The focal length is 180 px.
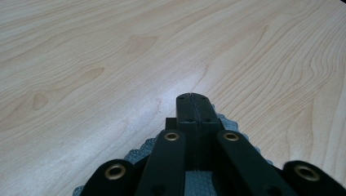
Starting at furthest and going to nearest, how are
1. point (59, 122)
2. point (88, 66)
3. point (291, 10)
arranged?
point (291, 10) > point (88, 66) > point (59, 122)

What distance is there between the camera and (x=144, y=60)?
17.9 centimetres

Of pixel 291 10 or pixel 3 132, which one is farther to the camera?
pixel 291 10

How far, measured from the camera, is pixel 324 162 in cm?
14.9

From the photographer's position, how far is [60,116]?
0.142 meters

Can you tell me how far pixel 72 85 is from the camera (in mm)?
156

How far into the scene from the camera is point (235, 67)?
7.41 inches

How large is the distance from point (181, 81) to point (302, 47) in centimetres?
16.5

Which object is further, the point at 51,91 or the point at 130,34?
the point at 130,34

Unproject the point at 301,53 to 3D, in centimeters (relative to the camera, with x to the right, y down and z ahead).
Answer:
(15.4, -5.4, 21.1)

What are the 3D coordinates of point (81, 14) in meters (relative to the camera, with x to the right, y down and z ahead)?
(-0.104, -0.095, 0.200)

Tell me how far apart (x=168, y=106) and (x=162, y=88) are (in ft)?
0.063

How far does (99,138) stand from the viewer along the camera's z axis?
0.138m

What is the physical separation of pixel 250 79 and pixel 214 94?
4.6 cm

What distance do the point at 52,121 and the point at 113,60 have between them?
0.246 ft

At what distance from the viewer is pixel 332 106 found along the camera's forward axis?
17.9cm

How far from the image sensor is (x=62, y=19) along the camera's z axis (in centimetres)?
19.2
